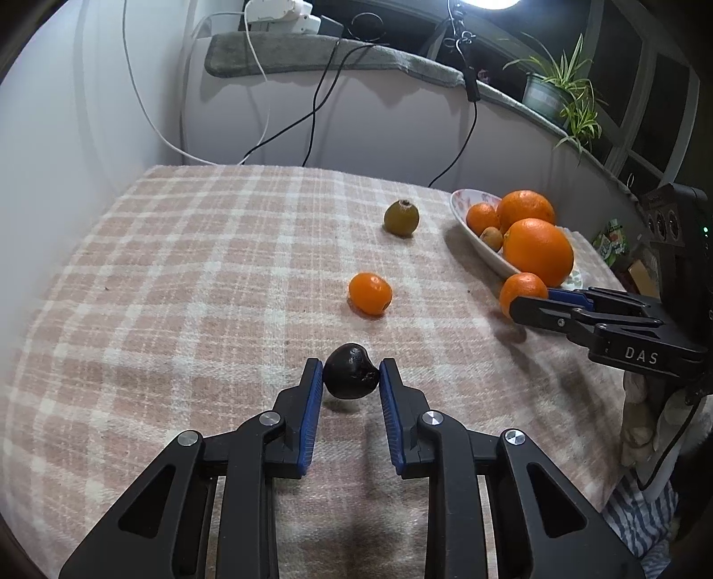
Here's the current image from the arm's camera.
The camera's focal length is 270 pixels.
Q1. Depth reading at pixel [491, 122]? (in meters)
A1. 0.404 m

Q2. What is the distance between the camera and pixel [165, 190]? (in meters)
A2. 0.231 m

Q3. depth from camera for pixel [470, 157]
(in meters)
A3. 0.467 m

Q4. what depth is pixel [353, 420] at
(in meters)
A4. 0.124 m

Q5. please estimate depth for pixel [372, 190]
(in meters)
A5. 0.306 m

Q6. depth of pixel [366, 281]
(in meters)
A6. 0.168 m

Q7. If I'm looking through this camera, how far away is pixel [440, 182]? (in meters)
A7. 0.508 m

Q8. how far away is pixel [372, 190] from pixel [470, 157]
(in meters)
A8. 0.311 m

